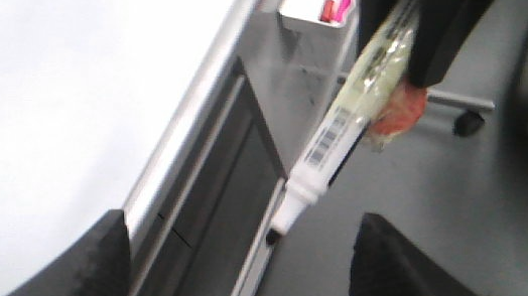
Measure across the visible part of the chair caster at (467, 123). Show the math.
Physical size: about 7.4 cm
Opposite edges: (454, 134), (479, 115)
Size in the image = sqrt((479 - 454)^2 + (134 - 115)^2) = 31 px
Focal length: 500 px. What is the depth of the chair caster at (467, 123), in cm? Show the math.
Depth = focal length * physical size / size in the image = 500 * 7.4 / 31 = 119.4 cm
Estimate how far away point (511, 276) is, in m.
1.023
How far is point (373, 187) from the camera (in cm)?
120.3
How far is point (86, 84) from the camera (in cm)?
35.3
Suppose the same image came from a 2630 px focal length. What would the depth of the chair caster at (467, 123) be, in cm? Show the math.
Depth = focal length * physical size / size in the image = 2630 * 7.4 / 31 = 627.8 cm
